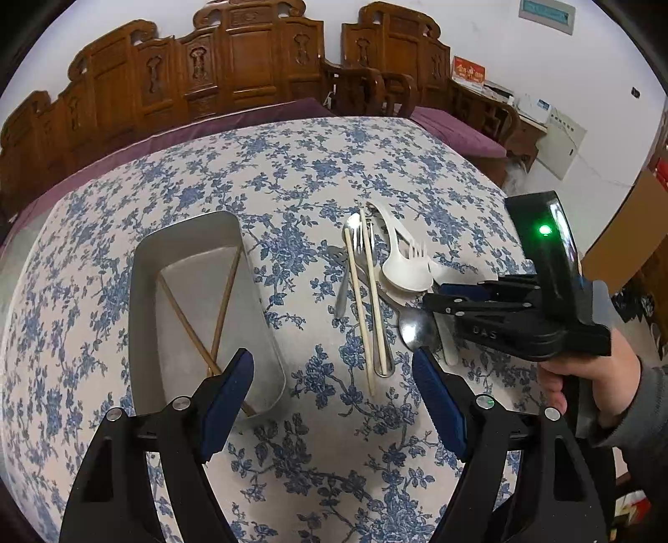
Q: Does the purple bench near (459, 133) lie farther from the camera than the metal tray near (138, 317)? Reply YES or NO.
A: YES
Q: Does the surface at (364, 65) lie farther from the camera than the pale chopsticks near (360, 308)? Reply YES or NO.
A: YES
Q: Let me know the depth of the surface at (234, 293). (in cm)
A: It's 25.1 cm away.
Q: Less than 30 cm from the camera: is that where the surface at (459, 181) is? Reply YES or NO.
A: NO
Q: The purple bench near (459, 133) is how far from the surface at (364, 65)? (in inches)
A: Around 24.3 in.
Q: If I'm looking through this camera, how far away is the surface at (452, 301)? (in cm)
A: I'd say 21.2 cm.
